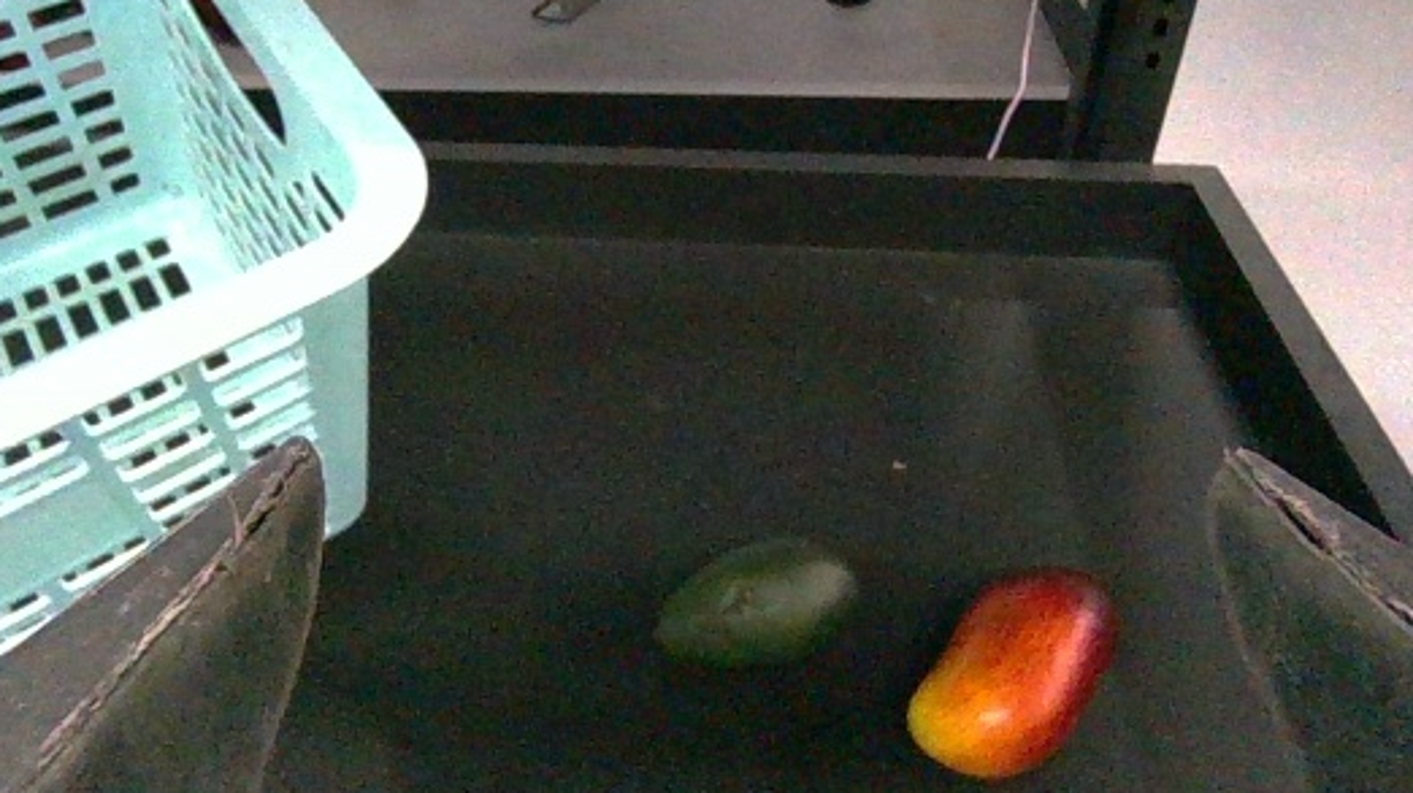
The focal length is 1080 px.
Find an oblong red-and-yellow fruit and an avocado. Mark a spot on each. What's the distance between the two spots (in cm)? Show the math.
Oblong red-and-yellow fruit: pixel (1013, 669), depth ≈ 46.6 cm
Avocado: pixel (756, 604), depth ≈ 50.3 cm
Gap across the image ≈ 11.0 cm
Depth gap = 50.3 − 46.6 = 3.7 cm
Straight-line distance = √(gap across the image² + depth gap²) = √(11.0² + 3.7²) = 11.6 cm
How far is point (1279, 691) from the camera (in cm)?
9.0
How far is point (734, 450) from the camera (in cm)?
64.6
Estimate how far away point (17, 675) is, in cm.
6.9
